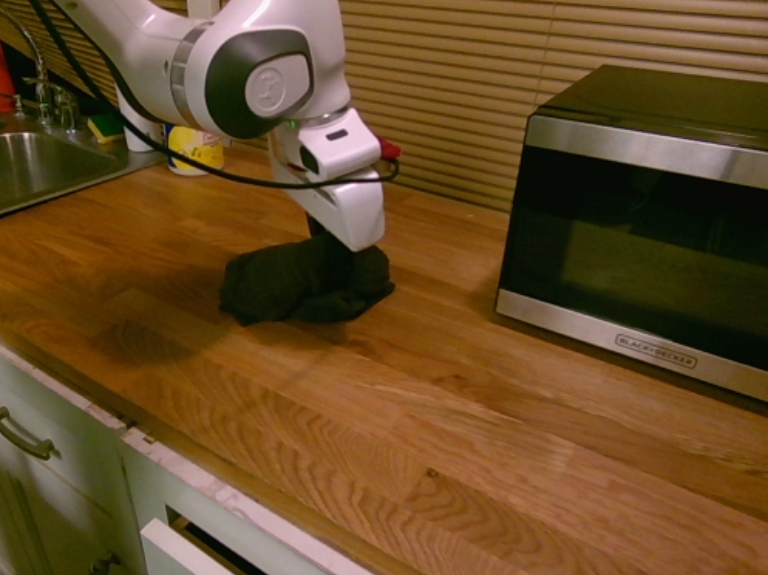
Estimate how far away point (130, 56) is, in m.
0.531
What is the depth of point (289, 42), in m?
0.491
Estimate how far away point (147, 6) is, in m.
0.535
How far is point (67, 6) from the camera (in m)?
0.484
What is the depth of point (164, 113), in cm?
53.9
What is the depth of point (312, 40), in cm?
52.6
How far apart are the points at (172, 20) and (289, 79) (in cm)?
12.3
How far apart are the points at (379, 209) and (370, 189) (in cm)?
2.2
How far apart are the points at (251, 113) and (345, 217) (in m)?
0.133
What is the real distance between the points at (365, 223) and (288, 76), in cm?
15.2
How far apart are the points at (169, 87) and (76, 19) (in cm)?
9.0
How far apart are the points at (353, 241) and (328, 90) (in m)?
0.141
